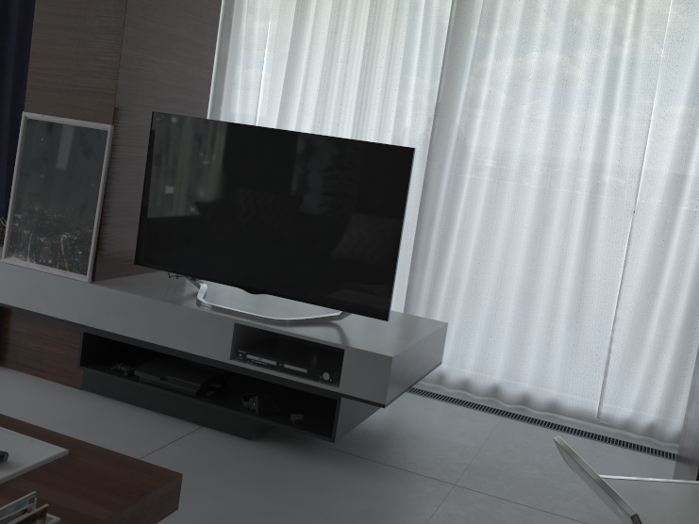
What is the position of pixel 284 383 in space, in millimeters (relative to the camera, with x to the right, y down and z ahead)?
(-260, 480, 3324)

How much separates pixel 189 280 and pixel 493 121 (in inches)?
73.5

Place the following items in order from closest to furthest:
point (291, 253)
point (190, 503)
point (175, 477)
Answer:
1. point (175, 477)
2. point (190, 503)
3. point (291, 253)

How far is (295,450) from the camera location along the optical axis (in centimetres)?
345

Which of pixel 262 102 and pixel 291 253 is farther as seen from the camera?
pixel 262 102

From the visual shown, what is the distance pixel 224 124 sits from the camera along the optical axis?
3.56 metres

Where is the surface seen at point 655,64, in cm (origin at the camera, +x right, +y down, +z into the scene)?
(152, -98, 417)

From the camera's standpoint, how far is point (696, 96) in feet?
13.4

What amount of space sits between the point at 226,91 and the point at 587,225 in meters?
2.24

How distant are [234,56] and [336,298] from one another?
2178mm

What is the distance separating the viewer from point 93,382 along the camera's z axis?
3.72 m

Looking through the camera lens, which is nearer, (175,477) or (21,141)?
(175,477)

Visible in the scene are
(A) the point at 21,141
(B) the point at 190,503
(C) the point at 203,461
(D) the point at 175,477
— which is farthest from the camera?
(A) the point at 21,141

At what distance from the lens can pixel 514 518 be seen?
10.3 feet

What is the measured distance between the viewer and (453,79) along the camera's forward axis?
14.9 feet

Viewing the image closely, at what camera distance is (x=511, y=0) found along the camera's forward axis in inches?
173

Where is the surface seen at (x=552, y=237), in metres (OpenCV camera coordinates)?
(1.07, -0.13, 4.45)

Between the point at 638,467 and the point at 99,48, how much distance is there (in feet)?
10.1

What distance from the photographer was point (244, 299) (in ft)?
12.5

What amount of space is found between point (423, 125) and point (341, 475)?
216 centimetres

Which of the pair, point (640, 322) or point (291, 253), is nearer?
point (291, 253)

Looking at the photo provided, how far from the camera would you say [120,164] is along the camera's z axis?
3689 mm

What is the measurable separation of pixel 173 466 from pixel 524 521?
1.31 m
